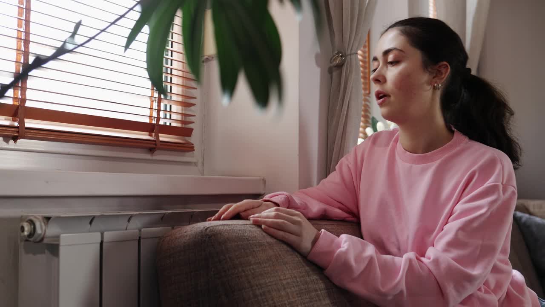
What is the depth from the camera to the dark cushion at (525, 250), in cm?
155.9
